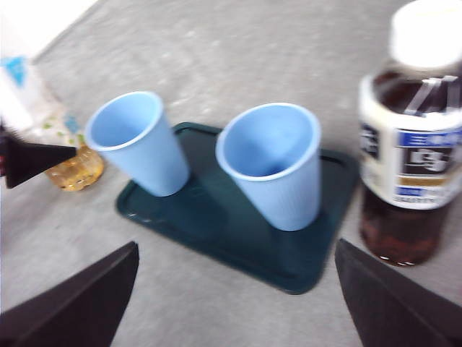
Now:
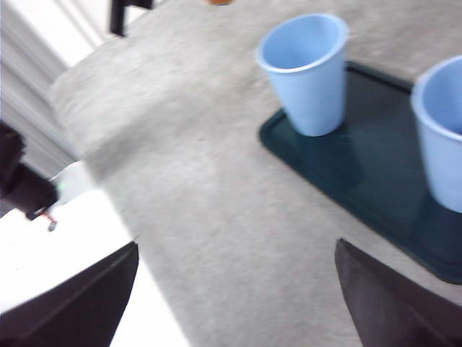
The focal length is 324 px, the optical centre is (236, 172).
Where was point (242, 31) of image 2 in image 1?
[85, 109]
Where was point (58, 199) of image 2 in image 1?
out of view
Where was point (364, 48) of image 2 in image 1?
[197, 108]
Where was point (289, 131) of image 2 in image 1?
[145, 197]
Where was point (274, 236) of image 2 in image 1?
[148, 304]
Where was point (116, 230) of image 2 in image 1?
out of view
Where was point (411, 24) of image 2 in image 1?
[228, 82]
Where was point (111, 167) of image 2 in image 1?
out of view
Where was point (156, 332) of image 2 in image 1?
out of view
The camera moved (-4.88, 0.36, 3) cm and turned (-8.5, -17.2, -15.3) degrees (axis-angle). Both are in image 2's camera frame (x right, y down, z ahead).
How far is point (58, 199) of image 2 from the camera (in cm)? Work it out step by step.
Match in image 1: out of view, so can't triangulate
Depth ≈ 48.2 cm
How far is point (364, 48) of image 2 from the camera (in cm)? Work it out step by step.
Match in image 1: (197, 108)
Lens distortion: small
With the camera's turn undone = (197, 108) rotated by (8.5, 17.2, 15.3) degrees = (321, 60)
Disparity in x = 321 − 364 = -43 px
Pixels from centre = 321 − 236 = 85 px
Depth = (focal length × move right − pixels from centre × move ahead) ÷ disparity = (324 × (-4.88) − 85 × 3) ÷ (-43) = (-1581.12 − 255) ÷ (-43) = -1836.12 ÷ (-43) = 42.7 cm
